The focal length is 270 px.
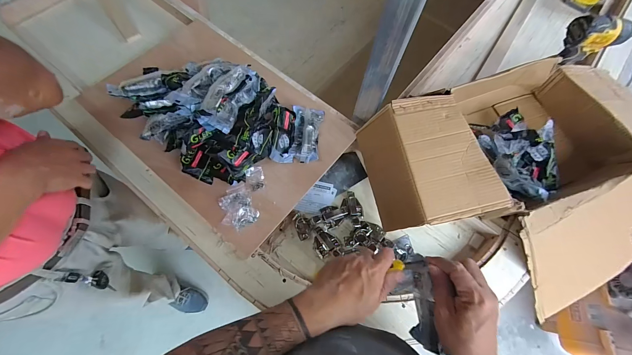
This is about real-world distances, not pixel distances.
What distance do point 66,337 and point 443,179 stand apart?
1608mm

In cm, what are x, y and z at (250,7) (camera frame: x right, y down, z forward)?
(-38.5, -99.9, 157.1)

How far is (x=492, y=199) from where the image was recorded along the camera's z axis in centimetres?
50.2

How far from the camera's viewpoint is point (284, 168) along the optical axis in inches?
23.63

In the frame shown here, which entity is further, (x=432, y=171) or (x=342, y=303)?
(x=432, y=171)

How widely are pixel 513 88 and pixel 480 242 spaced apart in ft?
1.35

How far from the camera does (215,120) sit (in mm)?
514

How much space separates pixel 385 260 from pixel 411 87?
1.622 ft

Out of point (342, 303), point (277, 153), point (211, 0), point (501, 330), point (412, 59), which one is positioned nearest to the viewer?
point (342, 303)

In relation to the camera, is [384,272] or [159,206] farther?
[159,206]

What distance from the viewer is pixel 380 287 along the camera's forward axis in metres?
0.39

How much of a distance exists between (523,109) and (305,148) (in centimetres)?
61.3

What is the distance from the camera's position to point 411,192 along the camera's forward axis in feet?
1.67

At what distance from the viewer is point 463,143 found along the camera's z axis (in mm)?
525

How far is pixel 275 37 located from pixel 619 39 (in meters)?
1.55

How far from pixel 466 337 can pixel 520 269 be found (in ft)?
1.07

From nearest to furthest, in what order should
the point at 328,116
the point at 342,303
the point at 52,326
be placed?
the point at 342,303 < the point at 328,116 < the point at 52,326

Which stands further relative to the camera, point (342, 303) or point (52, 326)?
point (52, 326)

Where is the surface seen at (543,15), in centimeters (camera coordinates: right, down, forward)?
(78.2, -56.0, 92.5)

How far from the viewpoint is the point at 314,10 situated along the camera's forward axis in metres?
1.76

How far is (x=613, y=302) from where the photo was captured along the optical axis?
1.00m

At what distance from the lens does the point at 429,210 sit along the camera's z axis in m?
0.49

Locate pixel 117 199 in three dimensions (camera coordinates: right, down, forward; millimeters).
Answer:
(-478, 52, 648)
